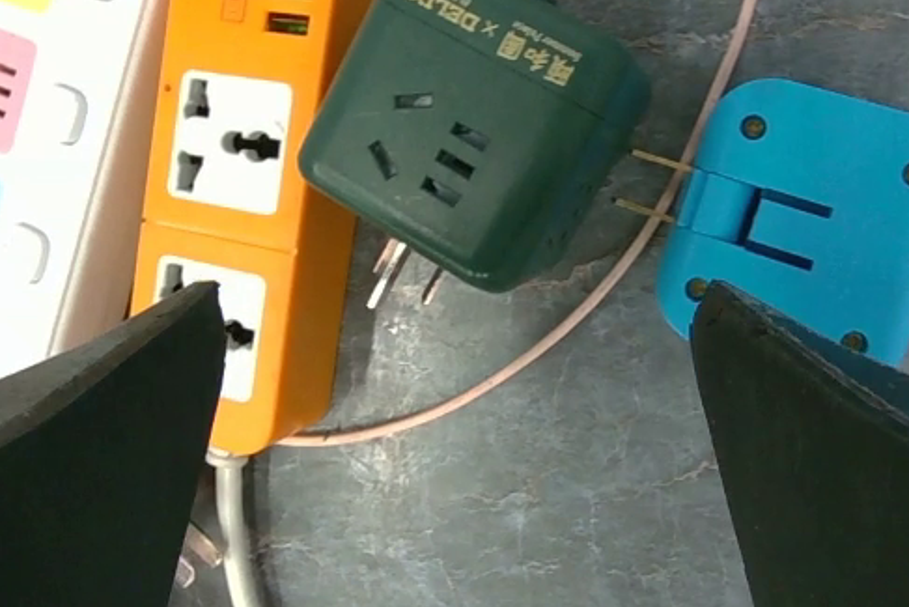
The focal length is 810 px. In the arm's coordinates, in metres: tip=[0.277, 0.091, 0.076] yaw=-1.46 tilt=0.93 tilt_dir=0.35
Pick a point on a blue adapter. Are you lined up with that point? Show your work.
Blue adapter: at (824, 193)
Going straight down, the gripper lands at: (480, 289)
Error right in the picture: about 0.069 m
Error up in the picture: about 0.020 m
Picture right, in the arm's axes = (cos(yaw), sin(yaw)) = (cos(-1.46), sin(-1.46)) = (0.111, -0.994)
Picture up, in the arm's axes = (-sin(yaw), cos(yaw)) = (0.994, 0.111)
Move = error right * picture right + error up * picture up = 0.069 * (0.111, -0.994) + 0.020 * (0.994, 0.111) = (0.028, -0.066) m
New position = tip + move = (0.277, 0.091) + (0.028, -0.066) = (0.305, 0.025) m
Length of the move = sqrt(0.028^2 + (-0.066)^2) = 0.072 m
Lined up (within 0.02 m)? 0.072 >= 0.02, so no
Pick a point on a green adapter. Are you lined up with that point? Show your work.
Green adapter: at (484, 105)
Going straight down, the gripper lands at: (480, 289)
Error right in the picture: about 0.001 m
Error up in the picture: about 0.037 m
Picture right, in the arm's axes = (cos(yaw), sin(yaw)) = (cos(-1.46), sin(-1.46)) = (0.111, -0.994)
Picture up, in the arm's axes = (-sin(yaw), cos(yaw)) = (0.994, 0.111)
Move = error right * picture right + error up * picture up = 0.001 * (0.111, -0.994) + 0.037 * (0.994, 0.111) = (0.037, 0.003) m
New position = tip + move = (0.277, 0.091) + (0.037, 0.003) = (0.314, 0.094) m
Length of the move = sqrt(0.037^2 + 0.003^2) = 0.037 m
Lined up (within 0.02 m)? 0.037 >= 0.02, so no
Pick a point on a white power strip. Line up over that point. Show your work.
White power strip: at (0, 264)
Going straight down, the gripper lands at: (480, 289)
Error right in the picture: about -0.153 m
Error up in the picture: about 0.001 m
Picture right, in the arm's axes = (cos(yaw), sin(yaw)) = (cos(-1.46), sin(-1.46)) = (0.111, -0.994)
Picture up, in the arm's axes = (-sin(yaw), cos(yaw)) = (0.994, 0.111)
Move = error right * picture right + error up * picture up = -0.153 * (0.111, -0.994) + 0.001 * (0.994, 0.111) = (-0.016, 0.152) m
New position = tip + move = (0.277, 0.091) + (-0.016, 0.152) = (0.261, 0.243) m
Length of the move = sqrt((-0.016)^2 + 0.152^2) = 0.153 m
Lined up before moving (within 0.02 m)? 0.153 >= 0.02, so no
